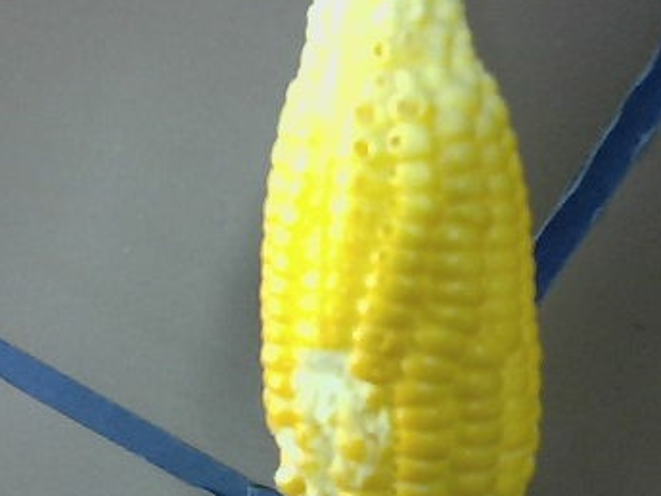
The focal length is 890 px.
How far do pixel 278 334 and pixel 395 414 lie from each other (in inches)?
0.91

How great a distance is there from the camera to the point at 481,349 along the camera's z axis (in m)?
0.129

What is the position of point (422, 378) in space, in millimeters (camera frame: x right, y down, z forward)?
(13, 19, 128)

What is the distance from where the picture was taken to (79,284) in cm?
22.7

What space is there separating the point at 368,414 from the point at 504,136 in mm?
45

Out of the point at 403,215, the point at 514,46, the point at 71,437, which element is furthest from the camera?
the point at 71,437

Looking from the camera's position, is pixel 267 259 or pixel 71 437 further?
pixel 71 437

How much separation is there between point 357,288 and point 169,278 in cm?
10.6

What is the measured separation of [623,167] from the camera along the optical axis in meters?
0.211

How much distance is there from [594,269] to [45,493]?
156 millimetres

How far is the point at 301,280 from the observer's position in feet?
0.442

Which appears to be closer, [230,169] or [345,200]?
[345,200]

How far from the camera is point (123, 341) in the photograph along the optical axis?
229 millimetres

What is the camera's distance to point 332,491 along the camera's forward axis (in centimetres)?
13.5

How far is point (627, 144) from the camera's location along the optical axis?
0.689ft

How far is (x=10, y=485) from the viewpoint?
9.46 inches

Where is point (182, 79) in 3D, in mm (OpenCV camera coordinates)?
(-36, -41, 215)

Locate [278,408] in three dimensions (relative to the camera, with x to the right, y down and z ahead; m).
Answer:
(-0.008, 0.026, 0.141)

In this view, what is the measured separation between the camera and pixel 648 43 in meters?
0.205

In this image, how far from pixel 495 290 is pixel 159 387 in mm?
127

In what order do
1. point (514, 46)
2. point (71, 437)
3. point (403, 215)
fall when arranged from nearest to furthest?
1. point (403, 215)
2. point (514, 46)
3. point (71, 437)

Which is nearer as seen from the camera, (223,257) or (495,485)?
(495,485)
